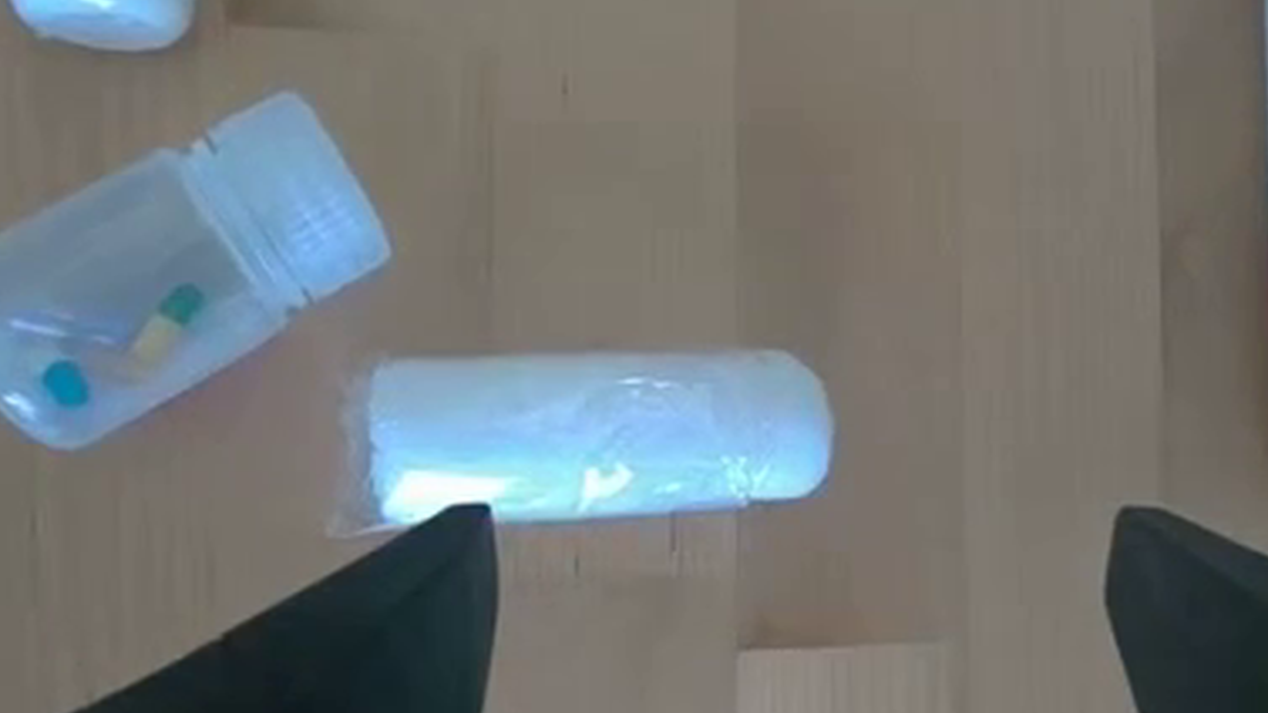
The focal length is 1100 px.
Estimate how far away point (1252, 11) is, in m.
0.242
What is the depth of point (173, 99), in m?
0.190
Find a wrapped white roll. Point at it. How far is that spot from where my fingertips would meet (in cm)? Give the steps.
Where the fingertips would meet: pixel (798, 594), depth ~ 10.9 cm
Wrapped white roll: pixel (593, 432), depth ~ 18.3 cm
Ahead = object depth - fingertip depth = 18.3 - 10.9 = 7.4 cm
Right of the fingertips ~ -2.7 cm
Down from the fingertips ~ -1.4 cm
Distance = sqrt(ahead**2 + right**2 + down**2) = sqrt(7.4**2 + (-2.7)**2 + (-1.4)**2) = 8.0 cm
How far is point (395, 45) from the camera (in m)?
0.199
